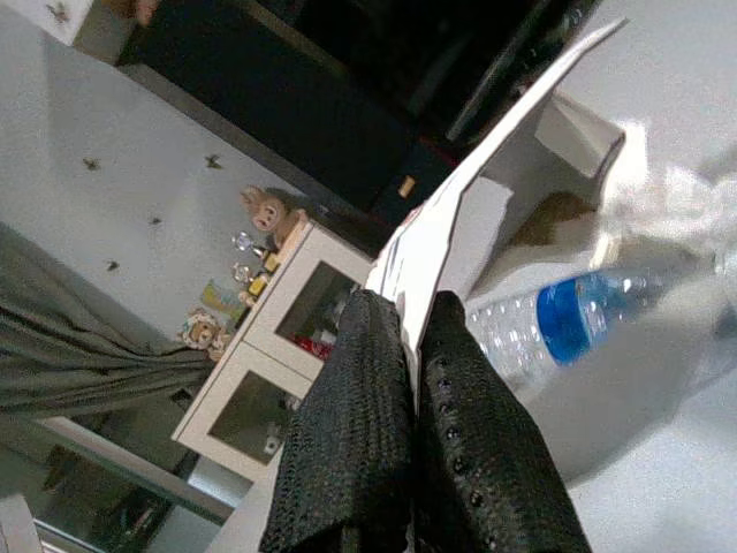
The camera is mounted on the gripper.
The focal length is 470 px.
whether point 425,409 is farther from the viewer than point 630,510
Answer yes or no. No.
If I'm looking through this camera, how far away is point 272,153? 109.4 centimetres.
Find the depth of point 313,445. 6.0 centimetres.
